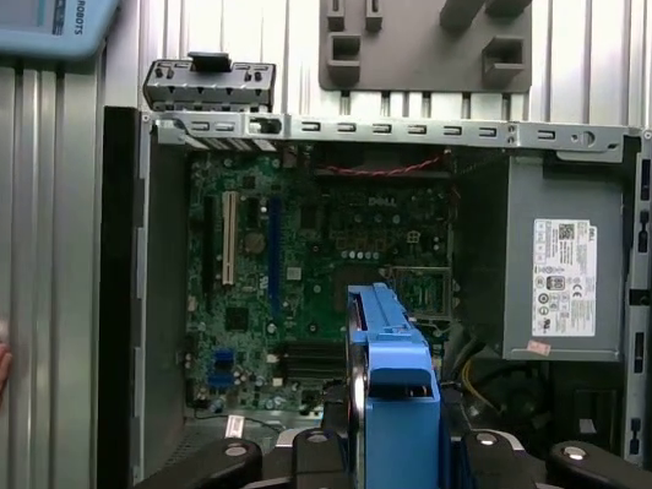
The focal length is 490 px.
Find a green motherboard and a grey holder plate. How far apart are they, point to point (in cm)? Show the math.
Green motherboard: at (283, 234), depth ≈ 45.4 cm
Grey holder plate: at (435, 21), depth ≈ 46.7 cm
Offset in the image plane ≈ 25.2 cm
Depth offset = 46.7 − 45.4 = 1.3 cm
Straight-line distance = √(offset in the image plane² + depth offset²) = √(25.2² + 1.3²) = 25.2 cm
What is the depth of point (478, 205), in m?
0.39
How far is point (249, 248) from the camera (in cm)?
44.8
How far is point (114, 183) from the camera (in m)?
0.30
